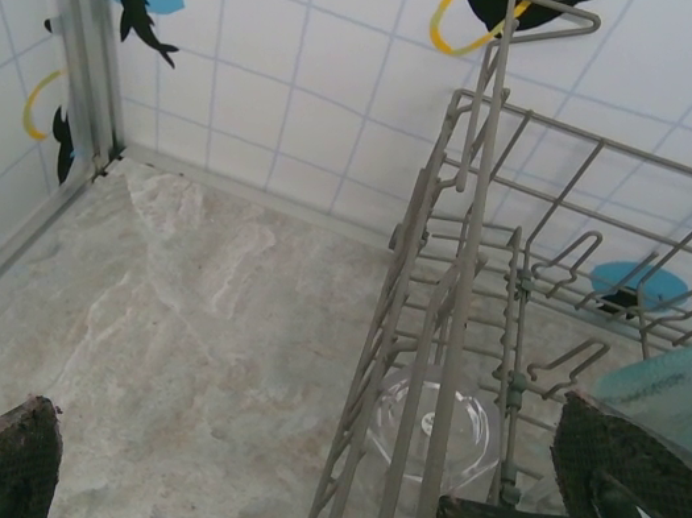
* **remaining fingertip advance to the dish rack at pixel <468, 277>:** 8cm
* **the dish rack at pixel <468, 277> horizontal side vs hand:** right
